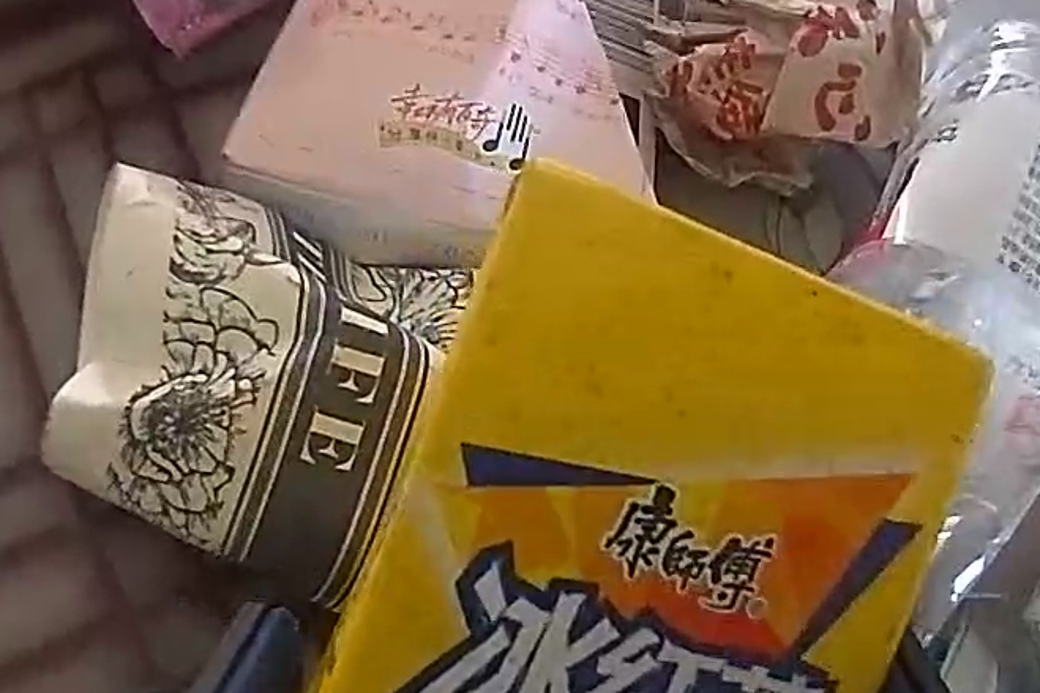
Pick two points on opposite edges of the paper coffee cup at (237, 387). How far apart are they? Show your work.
Real size ~ 4.7 cm
Opposite edges: (183, 545), (292, 229)
Size in the image = sqrt((292 - 183)**2 + (545 - 229)**2) = 334 px
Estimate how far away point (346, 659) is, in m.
0.09
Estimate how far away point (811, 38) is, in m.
0.17
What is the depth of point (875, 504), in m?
0.09
